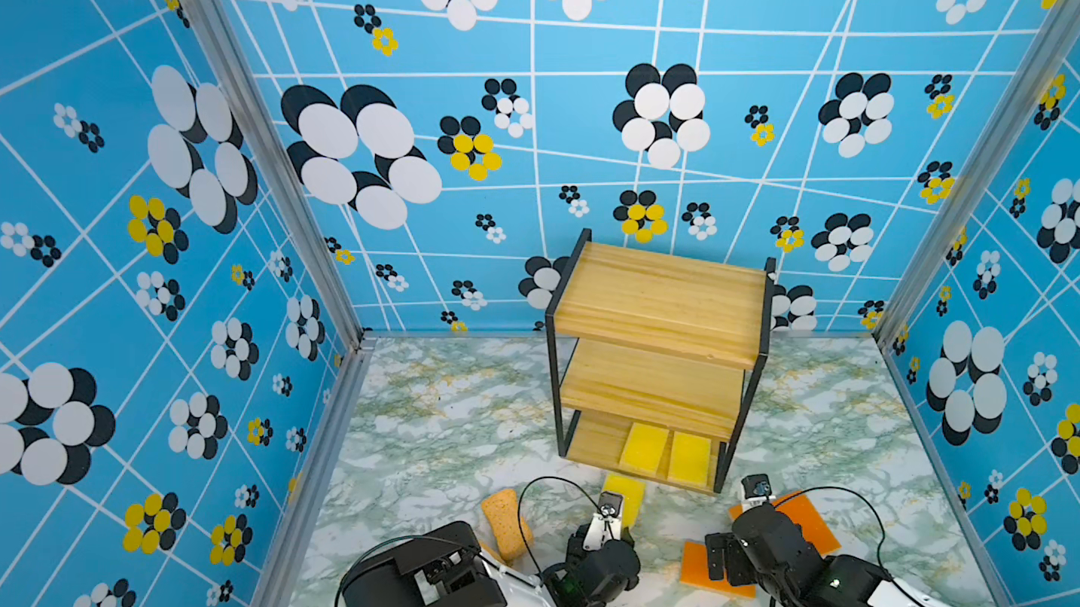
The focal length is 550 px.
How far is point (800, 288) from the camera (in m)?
1.176
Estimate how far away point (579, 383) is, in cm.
91.9
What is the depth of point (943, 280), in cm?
107.3
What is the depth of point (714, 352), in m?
0.732
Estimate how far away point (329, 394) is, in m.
1.178
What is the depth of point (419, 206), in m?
1.032
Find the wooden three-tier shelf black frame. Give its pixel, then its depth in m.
(638, 337), 0.755 m
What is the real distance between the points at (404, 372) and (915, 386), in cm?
108.0
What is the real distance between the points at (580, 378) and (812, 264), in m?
0.557
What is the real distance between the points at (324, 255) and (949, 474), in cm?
128.4
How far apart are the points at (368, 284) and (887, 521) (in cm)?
109.5
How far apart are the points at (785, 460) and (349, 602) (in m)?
0.797
